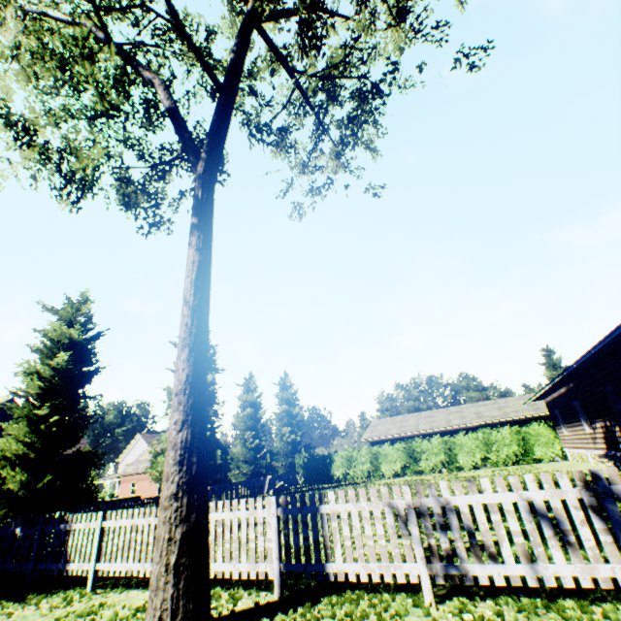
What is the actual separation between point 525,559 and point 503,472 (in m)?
20.8

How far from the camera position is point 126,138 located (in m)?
8.88

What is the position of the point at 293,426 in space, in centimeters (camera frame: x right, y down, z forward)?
(-194, 1325, 3547)

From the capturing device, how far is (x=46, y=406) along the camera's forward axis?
50.4ft

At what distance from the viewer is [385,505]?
4.96 metres

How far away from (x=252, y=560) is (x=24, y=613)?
4886 millimetres

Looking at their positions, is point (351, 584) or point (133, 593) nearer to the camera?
point (351, 584)

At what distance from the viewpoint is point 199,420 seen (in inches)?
207

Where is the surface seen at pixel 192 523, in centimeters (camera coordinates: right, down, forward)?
(-172, 310, 452)

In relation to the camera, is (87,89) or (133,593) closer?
(133,593)

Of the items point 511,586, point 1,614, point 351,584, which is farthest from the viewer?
point 1,614

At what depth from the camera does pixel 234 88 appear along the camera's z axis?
8016mm

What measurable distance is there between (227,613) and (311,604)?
127 centimetres

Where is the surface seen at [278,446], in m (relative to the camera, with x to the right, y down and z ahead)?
(-3.47, 14.98, 34.12)

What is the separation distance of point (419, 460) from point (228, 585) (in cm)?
2594

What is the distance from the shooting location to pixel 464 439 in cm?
2645

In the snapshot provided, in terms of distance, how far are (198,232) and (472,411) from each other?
33.1 meters

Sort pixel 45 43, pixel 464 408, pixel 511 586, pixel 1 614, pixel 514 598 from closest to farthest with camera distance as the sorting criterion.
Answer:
pixel 514 598 → pixel 511 586 → pixel 1 614 → pixel 45 43 → pixel 464 408

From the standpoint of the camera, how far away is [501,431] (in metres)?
25.5

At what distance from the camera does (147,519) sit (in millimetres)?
6891

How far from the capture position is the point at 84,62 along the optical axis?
7.73 metres

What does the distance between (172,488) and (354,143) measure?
39.1 ft

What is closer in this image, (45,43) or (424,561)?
(424,561)
